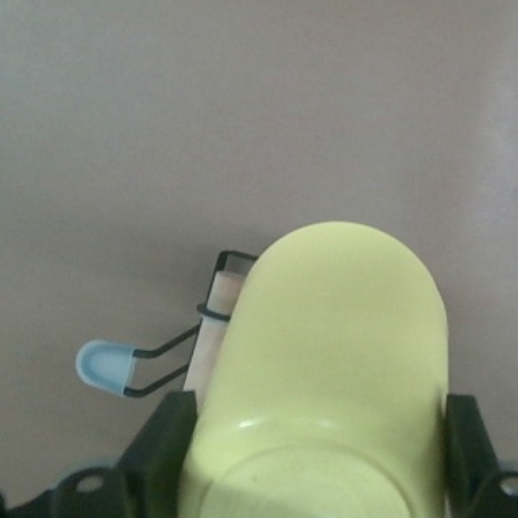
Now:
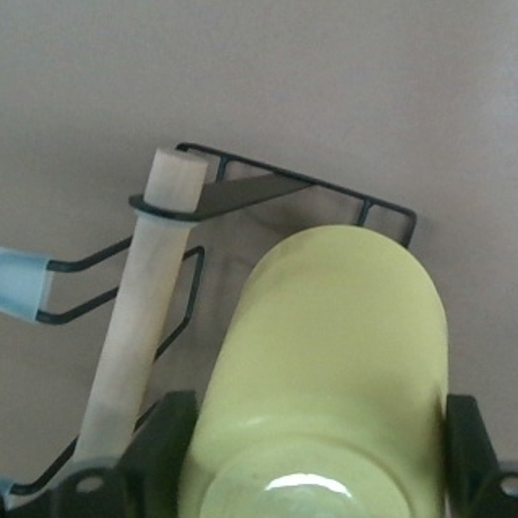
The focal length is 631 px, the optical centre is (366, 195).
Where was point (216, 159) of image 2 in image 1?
[251, 262]
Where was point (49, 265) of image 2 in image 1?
[134, 353]
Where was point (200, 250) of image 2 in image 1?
hidden
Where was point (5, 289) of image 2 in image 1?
[102, 372]
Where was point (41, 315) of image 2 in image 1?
[127, 391]
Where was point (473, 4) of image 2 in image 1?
[457, 134]
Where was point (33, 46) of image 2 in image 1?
[107, 172]
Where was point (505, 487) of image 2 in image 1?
on the gripper
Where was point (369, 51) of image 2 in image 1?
[374, 173]
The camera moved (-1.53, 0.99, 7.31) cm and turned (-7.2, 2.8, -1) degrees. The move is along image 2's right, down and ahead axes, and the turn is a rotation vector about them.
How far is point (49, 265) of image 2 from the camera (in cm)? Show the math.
Match in image 1: (134, 353)
Lens distortion: small
With the camera's turn undone = (134, 353) rotated by (7.2, -2.8, 1) degrees = (102, 269)
Shift in x = 102 - 49 = 53 px
Pixels from centre = 102 - 366 = -264 px
Depth = (focal length * move right - pixels from centre * move ahead) / shift = (631 * (-1.53) - (-264) * 7.31) / 53 = (-965.43 - (-1929.84)) / 53 = 964.41 / 53 = 18.2 cm
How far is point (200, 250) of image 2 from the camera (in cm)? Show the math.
Match in image 1: hidden, so can't triangulate
Depth by eye: about 33.7 cm
